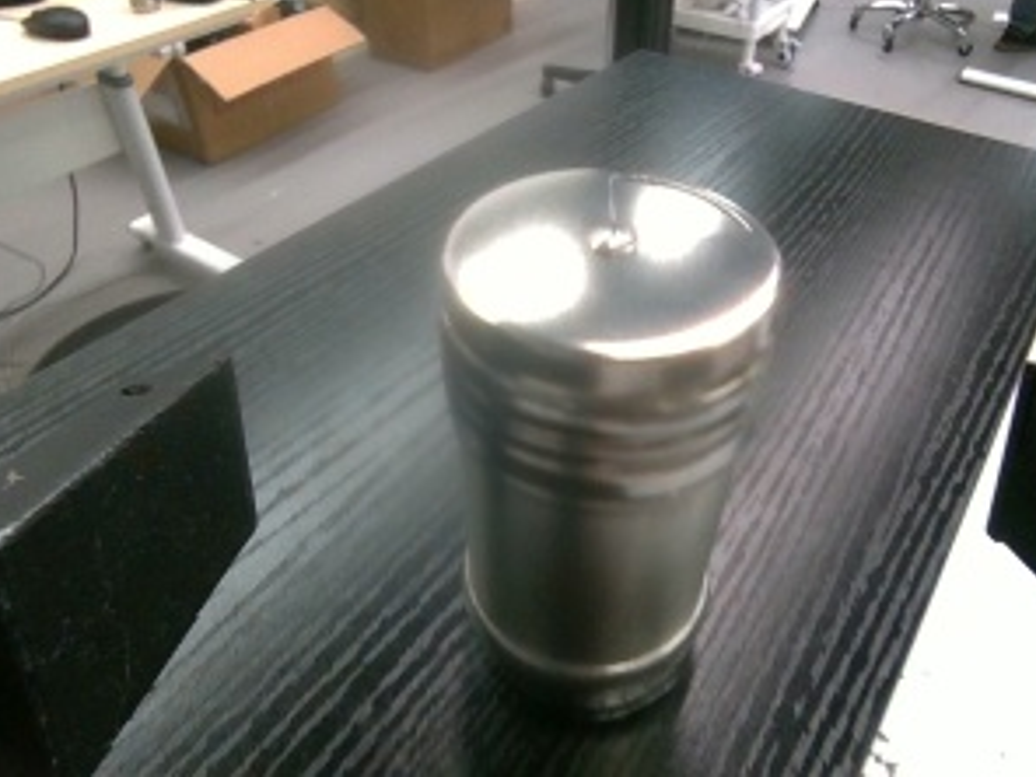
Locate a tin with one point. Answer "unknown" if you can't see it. [607, 439]
